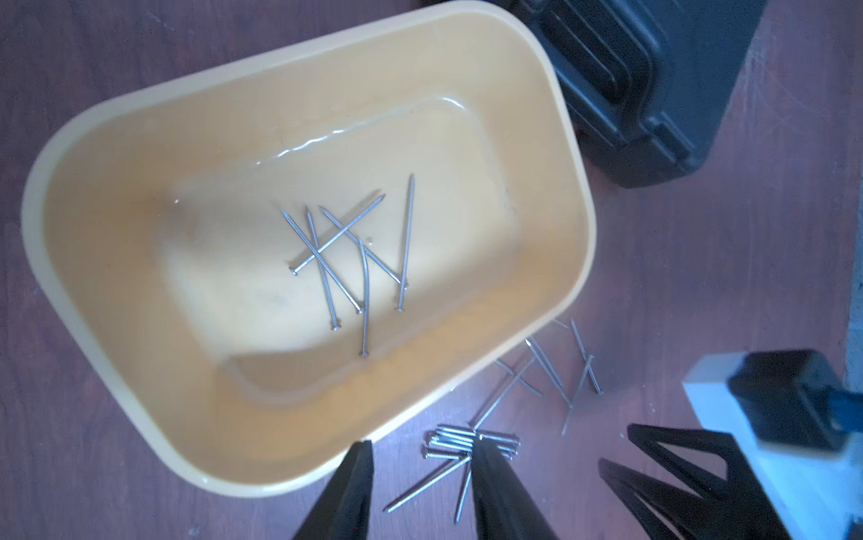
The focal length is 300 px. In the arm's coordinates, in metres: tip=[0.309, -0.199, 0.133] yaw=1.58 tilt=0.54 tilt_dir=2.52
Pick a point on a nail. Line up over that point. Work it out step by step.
Nail: at (289, 218)
Going straight down, the gripper lands at: (367, 351)
Error right in the picture ≈ -0.046 m
Error up in the picture ≈ 0.081 m
Picture right, in the arm's axes = (cos(yaw), sin(yaw)) = (cos(1.58), sin(1.58)) = (-0.009, 1.000)
Picture up, in the arm's axes = (-sin(yaw), cos(yaw)) = (-1.000, -0.009)
Move = error right × picture right + error up × picture up = -0.046 × (-0.009, 1.000) + 0.081 × (-1.000, -0.009) = (-0.081, -0.047) m
Target = tip + move = (0.309, -0.199) + (-0.081, -0.047) = (0.228, -0.246) m
Distance to move = √((-0.081)² + (-0.047)²) = 0.094 m
Lined up already (within 0.02 m)? 0.094 ≥ 0.02, so no
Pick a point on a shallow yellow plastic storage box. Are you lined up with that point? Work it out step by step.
Shallow yellow plastic storage box: at (163, 246)
Going straight down, the gripper lands at: (367, 351)
Error right in the picture ≈ -0.111 m
Error up in the picture ≈ 0.065 m
Picture right, in the arm's axes = (cos(yaw), sin(yaw)) = (cos(1.58), sin(1.58)) = (-0.009, 1.000)
Picture up, in the arm's axes = (-sin(yaw), cos(yaw)) = (-1.000, -0.009)
Move = error right × picture right + error up × picture up = -0.111 × (-0.009, 1.000) + 0.065 × (-1.000, -0.009) = (-0.064, -0.112) m
Target = tip + move = (0.309, -0.199) + (-0.064, -0.112) = (0.245, -0.311) m
Distance to move = √((-0.064)² + (-0.112)²) = 0.129 m
Lined up (within 0.02 m)? 0.129 ≥ 0.02, so no
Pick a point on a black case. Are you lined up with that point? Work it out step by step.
Black case: at (645, 59)
Going straight down, the gripper lands at: (367, 351)
Error right in the picture ≈ 0.174 m
Error up in the picture ≈ 0.179 m
Picture right, in the arm's axes = (cos(yaw), sin(yaw)) = (cos(1.58), sin(1.58)) = (-0.009, 1.000)
Picture up, in the arm's axes = (-sin(yaw), cos(yaw)) = (-1.000, -0.009)
Move = error right × picture right + error up × picture up = 0.174 × (-0.009, 1.000) + 0.179 × (-1.000, -0.009) = (-0.181, 0.172) m
Target = tip + move = (0.309, -0.199) + (-0.181, 0.172) = (0.128, -0.027) m
Distance to move = √((-0.181)² + 0.172²) = 0.250 m
Lined up (within 0.02 m)? 0.250 ≥ 0.02, so no
